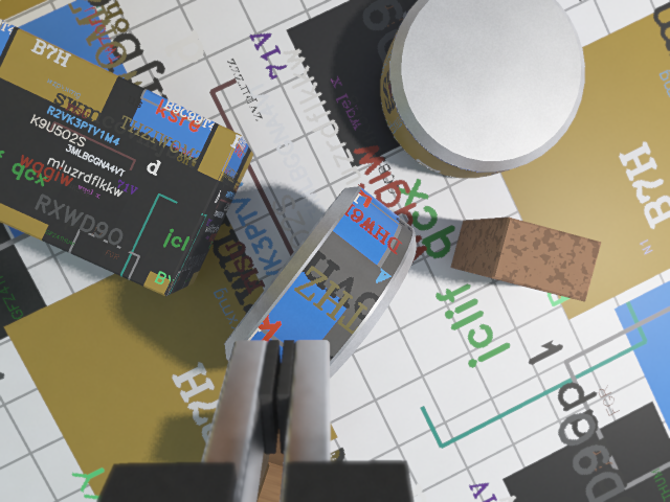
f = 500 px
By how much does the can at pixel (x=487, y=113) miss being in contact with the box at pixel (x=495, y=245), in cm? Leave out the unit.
2
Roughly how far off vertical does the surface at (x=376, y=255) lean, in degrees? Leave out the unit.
56
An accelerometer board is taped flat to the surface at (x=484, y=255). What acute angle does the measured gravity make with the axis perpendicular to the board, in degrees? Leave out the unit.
90
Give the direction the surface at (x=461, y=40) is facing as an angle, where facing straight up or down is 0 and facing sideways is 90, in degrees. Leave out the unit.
0
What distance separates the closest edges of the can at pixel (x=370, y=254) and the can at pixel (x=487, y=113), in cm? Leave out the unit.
3
